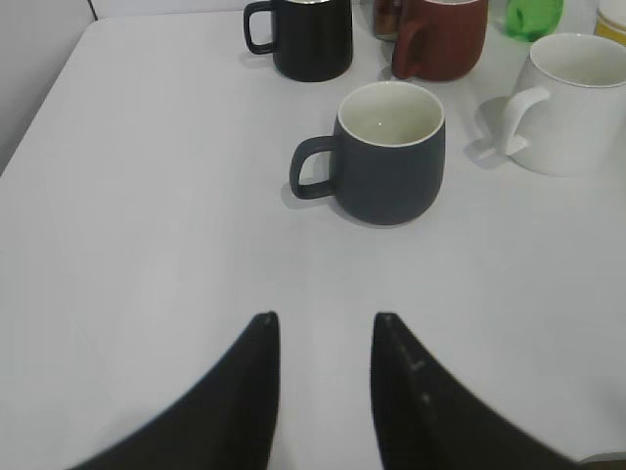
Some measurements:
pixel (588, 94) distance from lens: 36.4 centimeters
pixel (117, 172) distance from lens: 43.1 centimeters
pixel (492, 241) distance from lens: 36.2 centimeters
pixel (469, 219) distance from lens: 37.7 centimeters
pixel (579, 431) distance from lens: 26.8 centimeters
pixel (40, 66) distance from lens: 54.6 centimeters
